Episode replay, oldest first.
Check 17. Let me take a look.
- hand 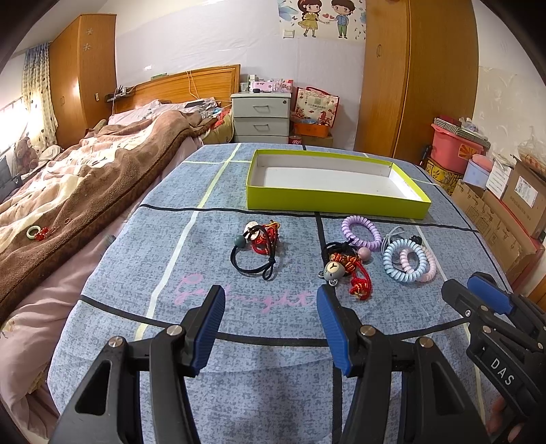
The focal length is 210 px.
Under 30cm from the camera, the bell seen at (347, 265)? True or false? true
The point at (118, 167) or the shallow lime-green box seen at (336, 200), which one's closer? shallow lime-green box seen at (336, 200)
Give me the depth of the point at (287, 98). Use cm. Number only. 114.3
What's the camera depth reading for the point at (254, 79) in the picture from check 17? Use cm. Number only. 139.6
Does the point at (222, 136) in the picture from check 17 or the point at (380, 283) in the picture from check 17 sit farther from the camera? point at (222, 136) in the picture from check 17
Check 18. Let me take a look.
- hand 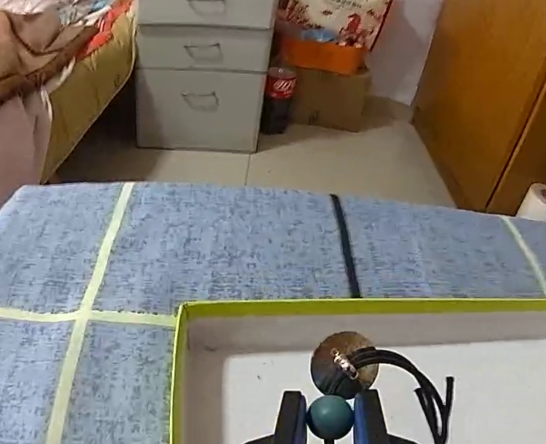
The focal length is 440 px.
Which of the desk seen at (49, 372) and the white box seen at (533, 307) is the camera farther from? white box
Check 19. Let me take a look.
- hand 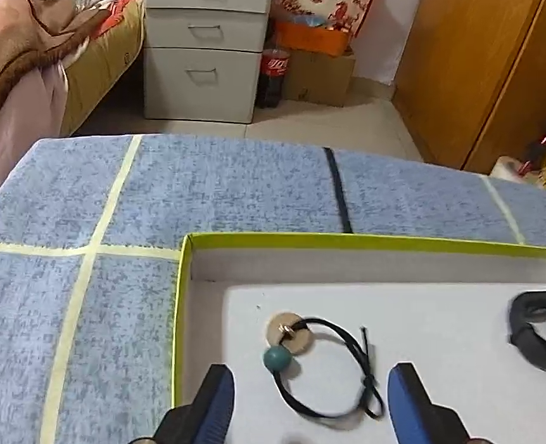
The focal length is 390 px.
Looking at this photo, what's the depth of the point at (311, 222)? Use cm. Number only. 25.1
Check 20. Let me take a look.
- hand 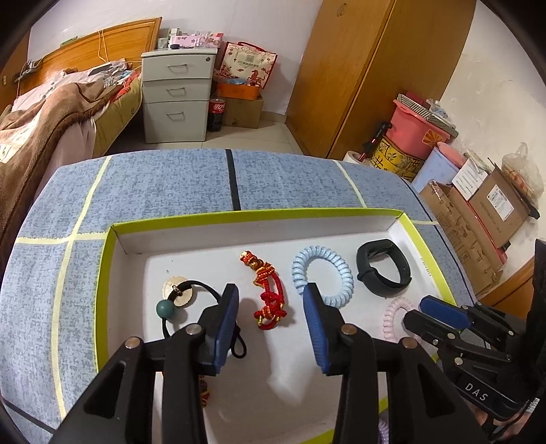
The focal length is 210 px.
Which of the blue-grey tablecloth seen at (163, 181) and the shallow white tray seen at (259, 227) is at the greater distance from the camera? blue-grey tablecloth
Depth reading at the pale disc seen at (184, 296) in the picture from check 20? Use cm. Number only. 12.5
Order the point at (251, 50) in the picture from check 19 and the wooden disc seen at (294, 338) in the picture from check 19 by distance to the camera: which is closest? wooden disc seen at (294, 338) in the picture from check 19
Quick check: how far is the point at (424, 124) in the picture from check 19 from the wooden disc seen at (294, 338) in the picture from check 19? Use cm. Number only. 132.7
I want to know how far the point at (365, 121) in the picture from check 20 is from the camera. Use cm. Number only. 82.0
